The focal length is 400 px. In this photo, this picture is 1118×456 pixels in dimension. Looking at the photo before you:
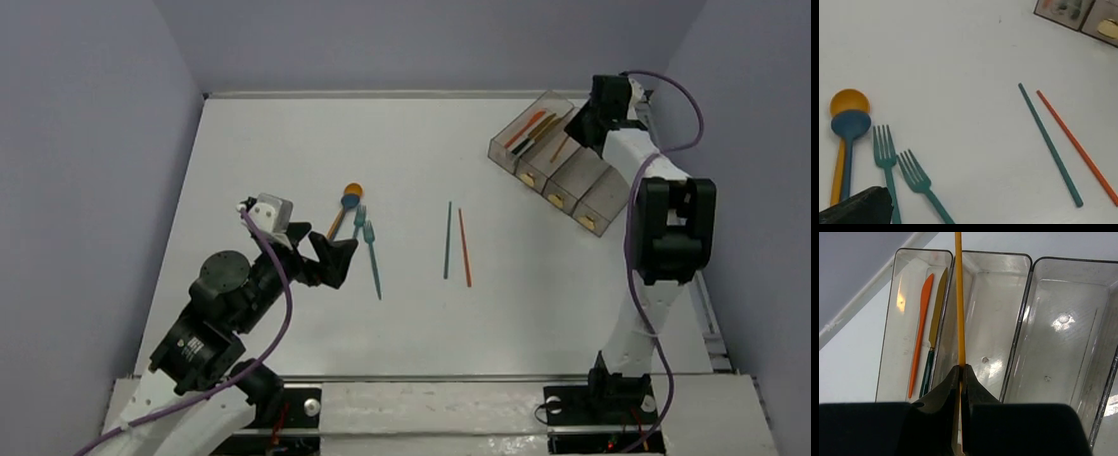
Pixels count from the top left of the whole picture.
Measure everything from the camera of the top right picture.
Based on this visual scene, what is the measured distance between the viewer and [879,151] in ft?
1.470

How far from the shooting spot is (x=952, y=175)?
0.446m

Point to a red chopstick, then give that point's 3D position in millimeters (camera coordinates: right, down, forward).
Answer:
(1077, 148), at (139, 46, 493)

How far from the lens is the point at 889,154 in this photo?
44.7 centimetres

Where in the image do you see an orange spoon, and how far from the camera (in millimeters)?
(846, 100), 470 millimeters

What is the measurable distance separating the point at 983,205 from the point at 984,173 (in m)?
0.041

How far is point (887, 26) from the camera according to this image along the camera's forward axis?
22.51 inches

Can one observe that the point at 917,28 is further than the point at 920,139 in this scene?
Yes

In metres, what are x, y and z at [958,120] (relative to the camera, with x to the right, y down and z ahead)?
(-0.011, 0.011, 0.493)

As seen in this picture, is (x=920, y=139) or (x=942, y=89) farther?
(x=942, y=89)

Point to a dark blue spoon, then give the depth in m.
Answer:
(850, 125), 0.449 m

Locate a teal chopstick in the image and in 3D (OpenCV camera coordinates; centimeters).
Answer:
(1049, 143), at (10.1, 4.0, 49.0)

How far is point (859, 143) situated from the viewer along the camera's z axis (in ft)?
1.487

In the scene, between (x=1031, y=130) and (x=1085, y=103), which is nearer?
(x=1031, y=130)

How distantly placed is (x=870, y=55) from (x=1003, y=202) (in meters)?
0.255

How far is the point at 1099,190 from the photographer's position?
0.463 m

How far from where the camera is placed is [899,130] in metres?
0.473

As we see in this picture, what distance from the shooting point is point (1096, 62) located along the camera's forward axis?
0.599 m

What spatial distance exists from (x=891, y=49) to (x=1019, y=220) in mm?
280

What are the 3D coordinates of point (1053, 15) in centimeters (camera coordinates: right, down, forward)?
(13.4, -15.0, 63.0)

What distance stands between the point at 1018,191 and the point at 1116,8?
32.1 centimetres
